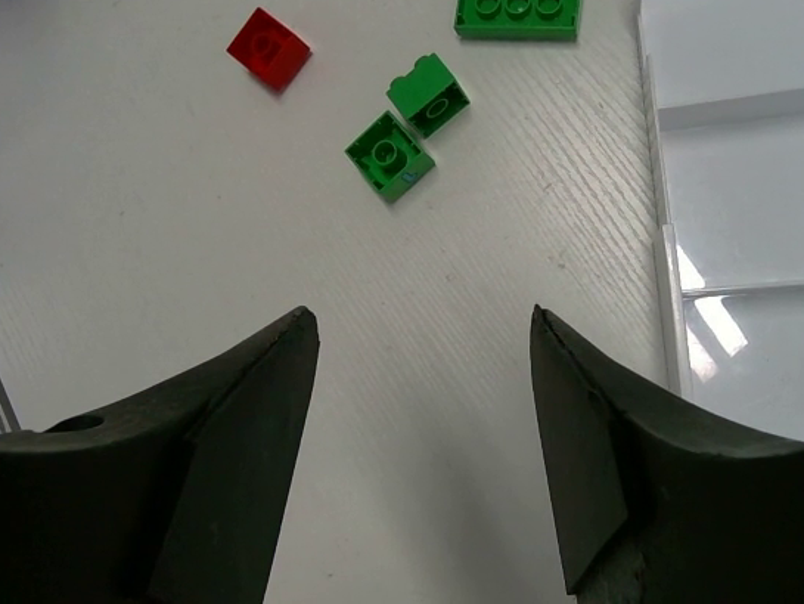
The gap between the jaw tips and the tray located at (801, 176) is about 8 inches.
